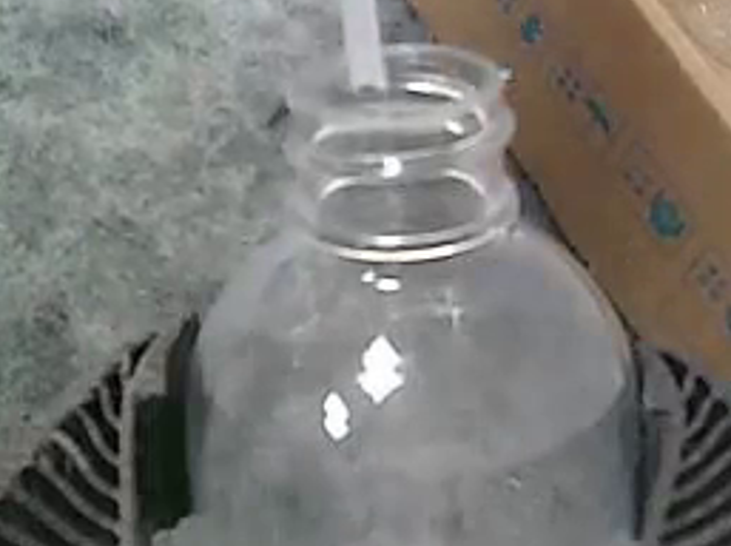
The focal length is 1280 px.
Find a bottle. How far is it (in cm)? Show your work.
Location: (413, 408)
Edges: (191, 418), (635, 418)
Size in the image = 635 - 191 = 444 px
Physical size ≈ 3.9 cm
Distance = focal length × physical size / size in the image = 1280 × 3.9 / 444 = 11.2 cm
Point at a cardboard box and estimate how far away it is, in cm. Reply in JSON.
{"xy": [703, 186], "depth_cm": 21.8}
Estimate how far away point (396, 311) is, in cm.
11.1
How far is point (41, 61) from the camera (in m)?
0.223
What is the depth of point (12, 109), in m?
0.216
